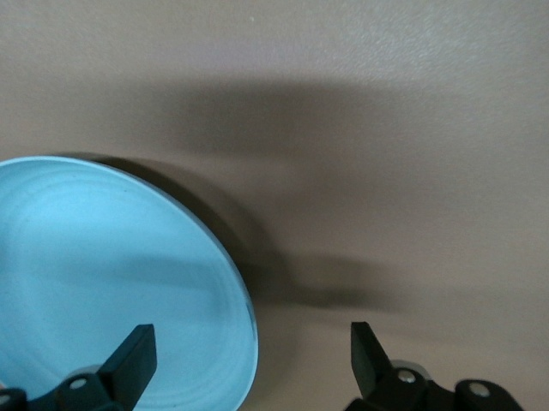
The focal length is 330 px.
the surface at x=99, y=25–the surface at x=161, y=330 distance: 7 inches.
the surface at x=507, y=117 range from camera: 6 inches.
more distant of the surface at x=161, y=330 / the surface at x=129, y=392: The surface at x=161, y=330.
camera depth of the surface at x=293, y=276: 7 inches.
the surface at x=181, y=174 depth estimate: 7 inches.
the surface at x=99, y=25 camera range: 6 inches.
